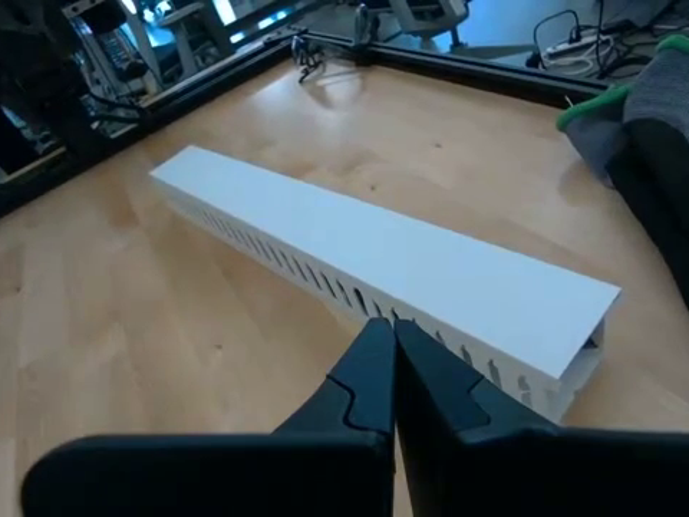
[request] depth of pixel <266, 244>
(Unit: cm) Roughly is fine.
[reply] About 33 cm from the camera.
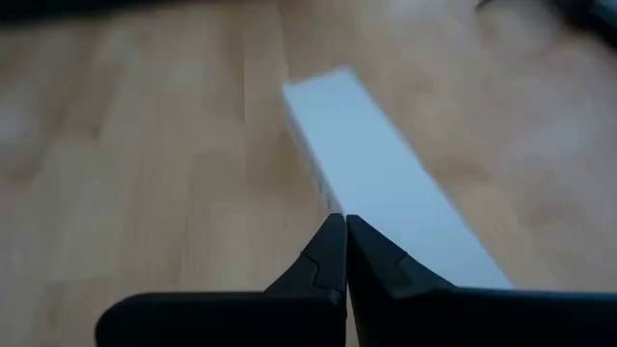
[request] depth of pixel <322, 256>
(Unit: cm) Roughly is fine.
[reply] About 7 cm from the camera.
